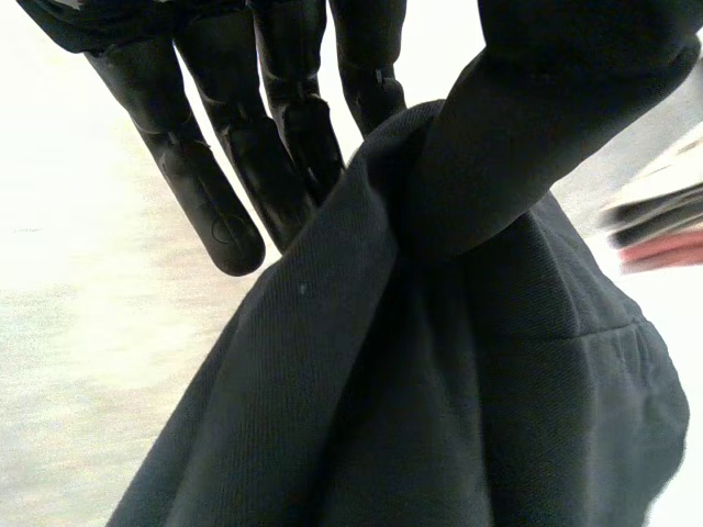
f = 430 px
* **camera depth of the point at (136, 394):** 51 cm
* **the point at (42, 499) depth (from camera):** 45 cm
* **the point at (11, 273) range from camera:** 48 cm
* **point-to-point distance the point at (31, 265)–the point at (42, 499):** 25 cm
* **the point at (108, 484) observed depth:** 48 cm
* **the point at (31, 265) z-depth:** 49 cm
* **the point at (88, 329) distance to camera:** 50 cm
